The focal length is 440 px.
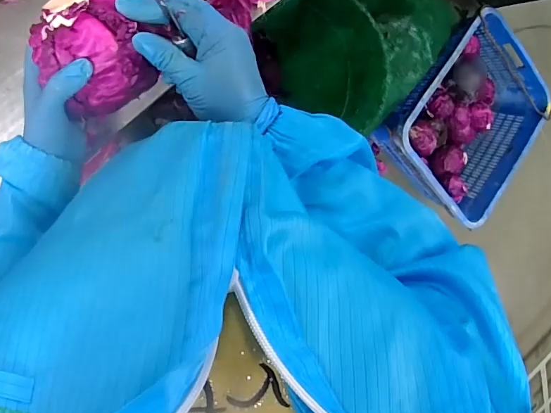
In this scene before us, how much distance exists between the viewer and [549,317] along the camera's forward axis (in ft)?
6.26

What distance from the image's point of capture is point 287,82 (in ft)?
3.83

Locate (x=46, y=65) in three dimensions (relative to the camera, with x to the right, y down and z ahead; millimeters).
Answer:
(-183, -124, 314)

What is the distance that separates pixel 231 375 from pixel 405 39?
116.9cm

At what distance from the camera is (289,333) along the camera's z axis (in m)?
0.19

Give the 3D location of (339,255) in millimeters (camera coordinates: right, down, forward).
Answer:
(35, 25, 230)

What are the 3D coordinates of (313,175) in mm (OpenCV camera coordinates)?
(32, -25, 356)

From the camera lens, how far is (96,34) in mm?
310

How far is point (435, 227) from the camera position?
1.246 ft

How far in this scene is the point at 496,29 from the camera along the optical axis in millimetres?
1300

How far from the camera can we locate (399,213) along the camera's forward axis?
368mm

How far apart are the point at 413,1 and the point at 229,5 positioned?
2.818 ft

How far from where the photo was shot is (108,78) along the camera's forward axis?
33.3 centimetres

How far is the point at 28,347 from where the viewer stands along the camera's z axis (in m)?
0.17
